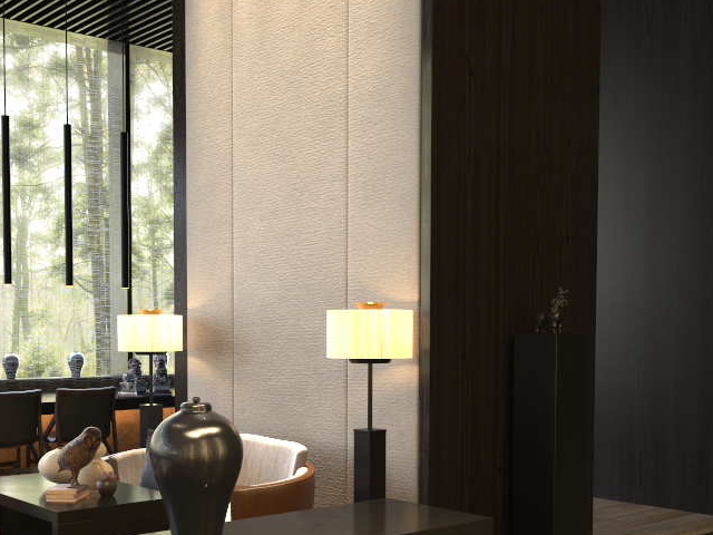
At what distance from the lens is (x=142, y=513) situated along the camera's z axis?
397 cm

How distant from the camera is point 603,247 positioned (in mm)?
7338

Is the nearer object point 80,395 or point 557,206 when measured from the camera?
point 557,206

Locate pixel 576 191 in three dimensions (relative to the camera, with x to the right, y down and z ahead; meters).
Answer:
(1.11, -0.38, 5.18)

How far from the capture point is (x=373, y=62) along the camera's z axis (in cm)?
479

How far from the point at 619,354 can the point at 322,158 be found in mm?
3193

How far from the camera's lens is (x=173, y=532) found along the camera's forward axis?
10.2 ft

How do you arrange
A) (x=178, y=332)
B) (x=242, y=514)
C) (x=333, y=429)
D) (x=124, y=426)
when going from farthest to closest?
(x=124, y=426)
(x=178, y=332)
(x=333, y=429)
(x=242, y=514)

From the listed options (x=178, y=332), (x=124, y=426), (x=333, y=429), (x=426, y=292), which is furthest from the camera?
(x=124, y=426)

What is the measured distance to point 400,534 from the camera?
337cm

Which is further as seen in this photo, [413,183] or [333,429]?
[333,429]

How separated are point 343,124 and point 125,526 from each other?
2207 millimetres

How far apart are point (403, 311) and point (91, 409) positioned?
11.4 ft

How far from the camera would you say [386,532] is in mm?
3407

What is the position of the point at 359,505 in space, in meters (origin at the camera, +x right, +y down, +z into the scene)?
(0.01, 0.96, 3.93)

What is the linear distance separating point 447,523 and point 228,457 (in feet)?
3.13

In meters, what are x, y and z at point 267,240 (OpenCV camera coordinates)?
(-0.48, -0.14, 5.34)

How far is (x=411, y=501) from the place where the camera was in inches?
176

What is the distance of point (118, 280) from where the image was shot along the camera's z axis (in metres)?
9.47

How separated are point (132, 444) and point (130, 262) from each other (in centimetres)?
211

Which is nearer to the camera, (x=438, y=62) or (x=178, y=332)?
(x=438, y=62)

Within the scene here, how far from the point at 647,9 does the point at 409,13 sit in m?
3.18

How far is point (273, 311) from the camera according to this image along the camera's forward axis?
5.28 metres
